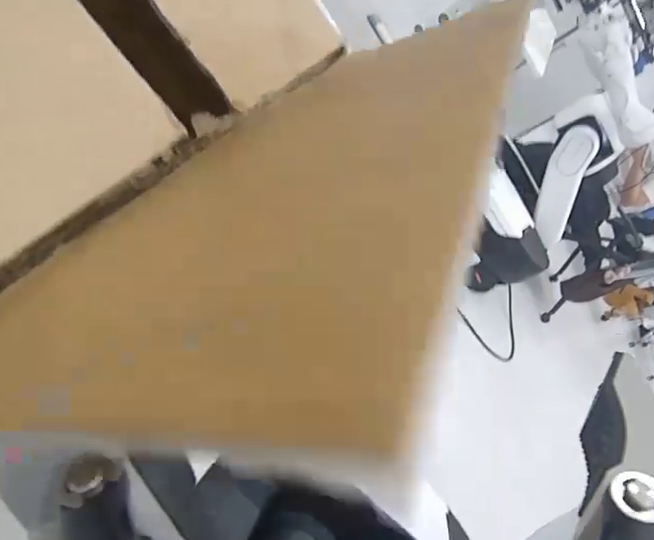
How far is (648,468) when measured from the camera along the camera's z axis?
7.9 cm

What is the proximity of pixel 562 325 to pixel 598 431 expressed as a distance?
10.411 ft

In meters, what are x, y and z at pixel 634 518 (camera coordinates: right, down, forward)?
(0.050, 0.040, 0.069)

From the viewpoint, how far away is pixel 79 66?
0.151 meters

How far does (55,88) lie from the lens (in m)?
0.145

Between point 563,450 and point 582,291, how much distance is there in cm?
87.3

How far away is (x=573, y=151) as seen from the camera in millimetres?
1791

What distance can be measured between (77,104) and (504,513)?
207.6 centimetres

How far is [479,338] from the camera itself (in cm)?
208.4

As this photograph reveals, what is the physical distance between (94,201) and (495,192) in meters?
1.841

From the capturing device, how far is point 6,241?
0.128 metres

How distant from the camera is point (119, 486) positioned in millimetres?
77

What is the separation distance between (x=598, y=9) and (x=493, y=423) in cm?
155.2

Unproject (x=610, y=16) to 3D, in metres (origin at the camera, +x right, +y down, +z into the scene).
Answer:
(0.905, -0.820, 1.545)

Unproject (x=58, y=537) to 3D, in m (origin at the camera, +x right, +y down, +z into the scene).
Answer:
(-0.043, 0.042, 0.074)

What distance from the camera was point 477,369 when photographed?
6.533ft

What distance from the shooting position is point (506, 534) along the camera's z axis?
1.735 m
